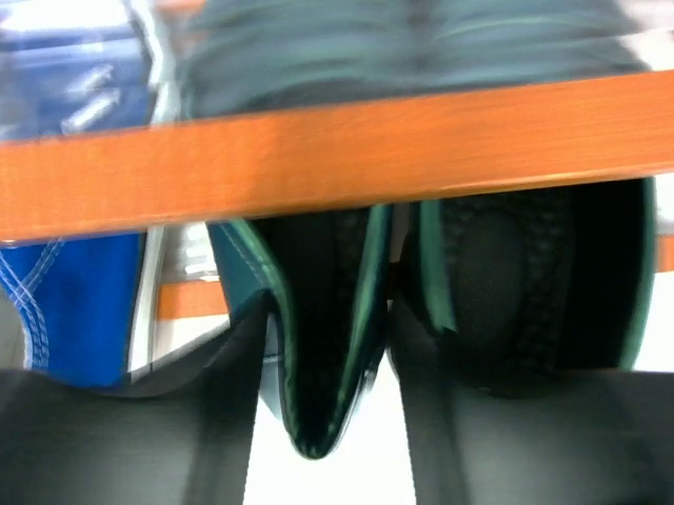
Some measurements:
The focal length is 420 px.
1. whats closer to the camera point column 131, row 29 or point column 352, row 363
Point column 352, row 363
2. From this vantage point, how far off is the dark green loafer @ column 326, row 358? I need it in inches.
5.2 inches
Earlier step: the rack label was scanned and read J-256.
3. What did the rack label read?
J-256
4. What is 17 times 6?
102
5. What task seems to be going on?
The gripper seems to be picking up or placing footwear on a rack.
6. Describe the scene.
A bright orange bar runs across the view, with dark footwear with green edging below and behind it. Something blue with pale stitching is at the left, and the black gripper fingers reach in from the bottom. The background is mostly white and overexposed.
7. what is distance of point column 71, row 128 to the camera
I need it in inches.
6.8 inches
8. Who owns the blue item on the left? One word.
Unknown
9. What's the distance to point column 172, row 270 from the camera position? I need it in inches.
8.2 inches
